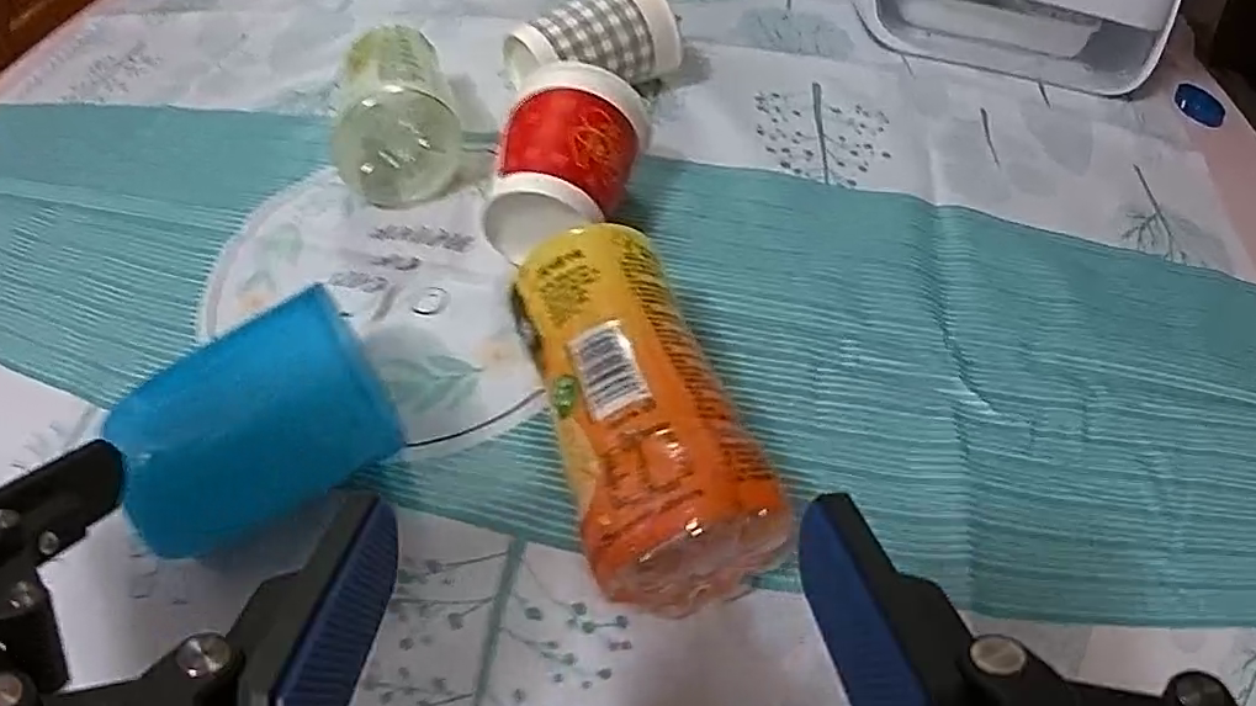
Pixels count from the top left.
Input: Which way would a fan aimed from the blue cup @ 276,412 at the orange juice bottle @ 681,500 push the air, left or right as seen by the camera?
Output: right
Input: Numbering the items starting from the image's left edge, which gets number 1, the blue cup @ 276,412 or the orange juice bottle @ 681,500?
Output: the blue cup
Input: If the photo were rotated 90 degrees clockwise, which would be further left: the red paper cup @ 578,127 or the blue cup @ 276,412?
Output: the blue cup
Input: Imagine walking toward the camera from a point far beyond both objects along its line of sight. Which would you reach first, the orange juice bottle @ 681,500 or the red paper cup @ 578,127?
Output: the red paper cup
